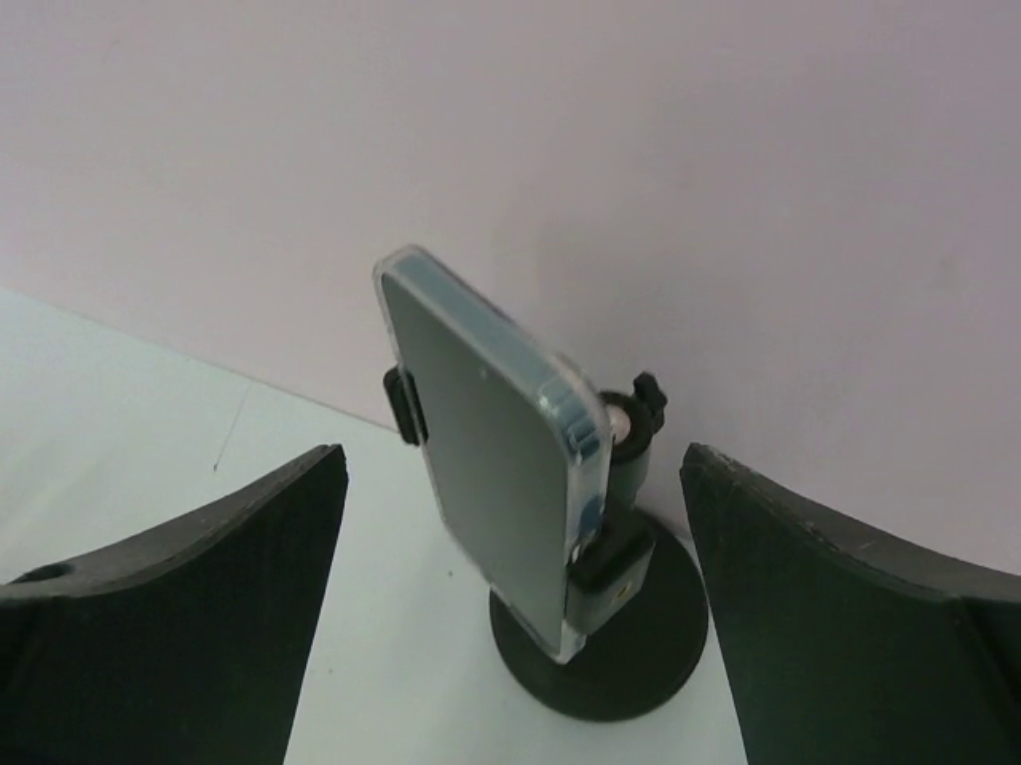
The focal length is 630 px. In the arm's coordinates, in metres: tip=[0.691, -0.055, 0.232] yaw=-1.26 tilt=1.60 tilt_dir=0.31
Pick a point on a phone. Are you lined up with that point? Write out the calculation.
Phone: at (516, 442)
Going straight down, the gripper lands at: (512, 457)
Gap right in the image ≈ 0.001 m
Gap up in the image ≈ 0.001 m
Image right, in the arm's axes = (cos(yaw), sin(yaw)) = (cos(-1.26), sin(-1.26)) = (0.306, -0.952)
Image up, in the arm's axes = (-sin(yaw), cos(yaw)) = (0.952, 0.306)
Move = gap right × image right + gap up × image up = 0.001 × (0.306, -0.952) + 0.001 × (0.952, 0.306) = (0.001, -0.001) m
Target = tip + move = (0.691, -0.055) + (0.001, -0.001) = (0.692, -0.056) m
Length of the move = √(0.001² + (-0.001)²) = 0.001 m
Lined up (within 0.02 m)? 0.001 < 0.02, so yes
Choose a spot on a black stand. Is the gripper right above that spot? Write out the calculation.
Black stand: at (635, 662)
Going straight down, the gripper lands at: (512, 457)
Gap right in the image ≈ 0.054 m
Gap up in the image ≈ 0.012 m, after correcting for the viewing angle (in raw pixels, the point is below the landing spot)
Image right, in the arm's axes = (cos(yaw), sin(yaw)) = (cos(-1.26), sin(-1.26)) = (0.306, -0.952)
Image up, in the arm's axes = (-sin(yaw), cos(yaw)) = (0.952, 0.306)
Move = gap right × image right + gap up × image up = 0.054 × (0.306, -0.952) + 0.012 × (0.952, 0.306) = (0.028, -0.048) m
Target = tip + move = (0.691, -0.055) + (0.028, -0.048) = (0.719, -0.103) m
Length of the move = √(0.028² + (-0.048)²) = 0.056 m
Lined up (within 0.02 m)? 0.056 ≥ 0.02, so no
